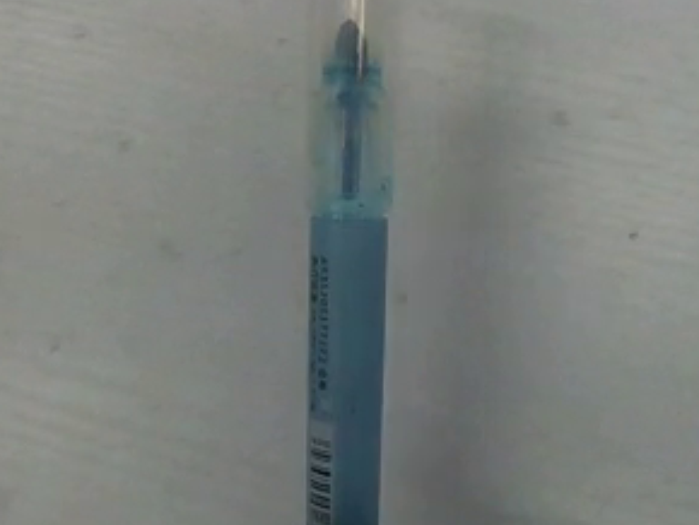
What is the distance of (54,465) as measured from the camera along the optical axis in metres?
0.183

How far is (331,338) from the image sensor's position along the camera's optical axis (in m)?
0.133

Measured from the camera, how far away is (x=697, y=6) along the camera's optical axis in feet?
0.544

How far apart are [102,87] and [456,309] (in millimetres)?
76

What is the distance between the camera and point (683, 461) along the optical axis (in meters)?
0.172

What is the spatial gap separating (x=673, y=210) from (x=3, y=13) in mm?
125

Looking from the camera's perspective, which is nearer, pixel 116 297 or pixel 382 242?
pixel 382 242

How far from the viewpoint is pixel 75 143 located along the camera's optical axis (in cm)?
17.7

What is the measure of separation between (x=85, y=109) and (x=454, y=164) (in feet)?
0.222

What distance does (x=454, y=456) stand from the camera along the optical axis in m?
0.176

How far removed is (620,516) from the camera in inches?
6.84

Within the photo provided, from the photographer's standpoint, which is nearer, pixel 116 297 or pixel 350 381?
pixel 350 381

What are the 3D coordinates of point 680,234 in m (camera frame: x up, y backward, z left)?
(0.005, -0.169, -0.058)

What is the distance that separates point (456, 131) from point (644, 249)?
3.9cm

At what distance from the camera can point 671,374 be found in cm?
17.1

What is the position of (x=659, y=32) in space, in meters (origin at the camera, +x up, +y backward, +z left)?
(0.039, -0.167, -0.053)

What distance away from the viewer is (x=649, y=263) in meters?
0.170

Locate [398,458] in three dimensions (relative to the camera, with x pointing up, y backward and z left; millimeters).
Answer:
(-37, -176, -9)

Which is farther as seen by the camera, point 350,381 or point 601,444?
point 601,444

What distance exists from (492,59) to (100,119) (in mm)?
71

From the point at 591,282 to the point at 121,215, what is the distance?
8.7 centimetres
